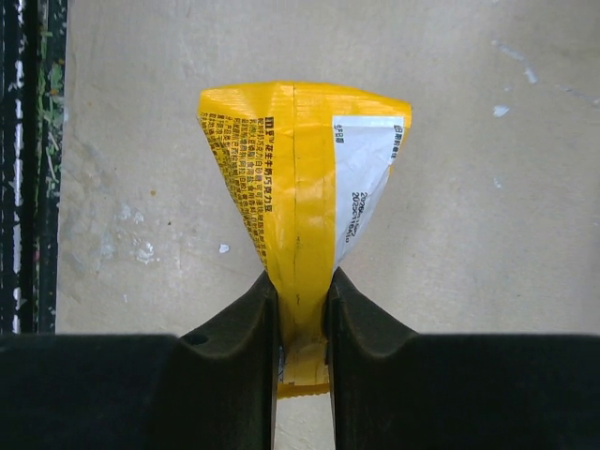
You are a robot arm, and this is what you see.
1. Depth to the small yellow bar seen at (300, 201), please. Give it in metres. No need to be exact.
Approx. 0.11 m.
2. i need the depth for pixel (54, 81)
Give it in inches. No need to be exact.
Approx. 8 in.
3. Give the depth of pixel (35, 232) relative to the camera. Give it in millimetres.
Approx. 212 mm.
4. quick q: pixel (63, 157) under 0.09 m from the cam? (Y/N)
N.
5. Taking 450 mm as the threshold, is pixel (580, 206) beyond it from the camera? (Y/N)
N.
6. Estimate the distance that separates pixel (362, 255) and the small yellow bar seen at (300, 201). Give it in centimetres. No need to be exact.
Approx. 11 cm.
